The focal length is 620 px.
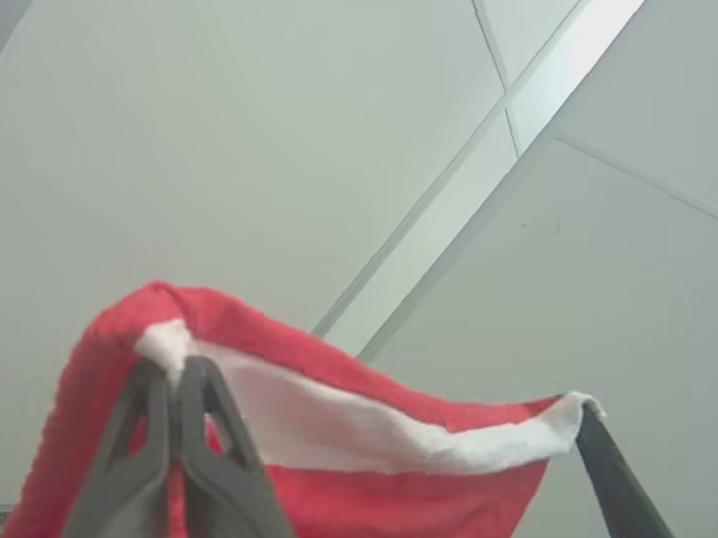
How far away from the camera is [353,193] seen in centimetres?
124.0

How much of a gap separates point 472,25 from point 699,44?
43.1 cm

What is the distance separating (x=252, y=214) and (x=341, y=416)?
92.5 centimetres

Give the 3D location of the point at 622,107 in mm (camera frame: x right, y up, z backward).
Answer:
(484, 303, -1382)

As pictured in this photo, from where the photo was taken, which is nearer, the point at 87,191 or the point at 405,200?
the point at 87,191

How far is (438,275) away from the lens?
4.545 ft

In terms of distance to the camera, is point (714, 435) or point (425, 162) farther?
point (425, 162)

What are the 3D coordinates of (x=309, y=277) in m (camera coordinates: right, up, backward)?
(-0.103, -0.016, -1.287)

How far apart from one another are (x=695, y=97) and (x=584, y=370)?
538 mm

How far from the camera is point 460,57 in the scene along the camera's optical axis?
1.263m

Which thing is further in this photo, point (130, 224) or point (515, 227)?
point (515, 227)

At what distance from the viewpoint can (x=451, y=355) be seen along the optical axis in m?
1.315

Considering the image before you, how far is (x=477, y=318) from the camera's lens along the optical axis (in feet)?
4.348

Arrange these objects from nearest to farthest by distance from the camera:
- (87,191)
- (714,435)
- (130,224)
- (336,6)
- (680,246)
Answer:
(87,191)
(130,224)
(336,6)
(714,435)
(680,246)

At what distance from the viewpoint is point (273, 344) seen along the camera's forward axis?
127mm

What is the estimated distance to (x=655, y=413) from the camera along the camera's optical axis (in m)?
1.168

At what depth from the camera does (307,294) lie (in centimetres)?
132.7

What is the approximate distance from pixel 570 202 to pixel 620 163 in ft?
0.358

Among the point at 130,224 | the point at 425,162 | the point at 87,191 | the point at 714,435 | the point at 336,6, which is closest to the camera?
the point at 87,191

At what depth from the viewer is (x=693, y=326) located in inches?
47.10

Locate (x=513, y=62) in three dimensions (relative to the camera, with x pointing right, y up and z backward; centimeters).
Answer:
(29.2, 40.8, -139.8)

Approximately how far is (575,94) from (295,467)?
140.9cm

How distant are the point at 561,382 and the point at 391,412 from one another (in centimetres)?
115.1
